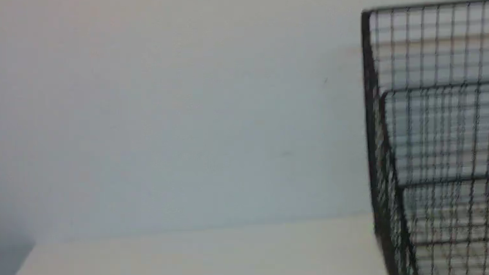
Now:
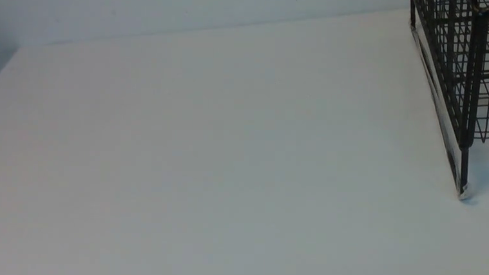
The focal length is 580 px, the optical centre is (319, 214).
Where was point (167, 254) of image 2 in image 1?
out of view
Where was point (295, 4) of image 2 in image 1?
[278, 212]
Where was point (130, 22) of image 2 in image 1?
[137, 226]
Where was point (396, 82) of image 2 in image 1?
out of view
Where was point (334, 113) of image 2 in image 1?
out of view
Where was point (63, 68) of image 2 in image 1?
[76, 269]
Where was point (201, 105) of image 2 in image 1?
out of view
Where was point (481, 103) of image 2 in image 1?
out of view
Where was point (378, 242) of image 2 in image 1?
out of view
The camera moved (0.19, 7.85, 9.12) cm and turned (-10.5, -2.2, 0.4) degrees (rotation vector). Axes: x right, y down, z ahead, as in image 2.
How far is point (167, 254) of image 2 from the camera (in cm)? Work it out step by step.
Same point in image 1: out of view, so can't triangulate
Depth ≈ 33.8 cm
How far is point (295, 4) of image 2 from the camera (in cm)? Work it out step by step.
Same point in image 1: (278, 212)
Lens distortion: small
With the camera's turn undone = (278, 212) rotated by (10.5, 2.2, -0.4) degrees = (299, 105)
Shift in y = 105 - 4 = 101 px
Pixels from centre = 105 - 214 = -109 px
Depth = (focal length * move down - pixels from centre * move ahead) / shift = (580 * 7.85 - (-109) * 9.12) / 101 = (4553 - (-994.08)) / 101 = 5547.08 / 101 = 54.9 cm
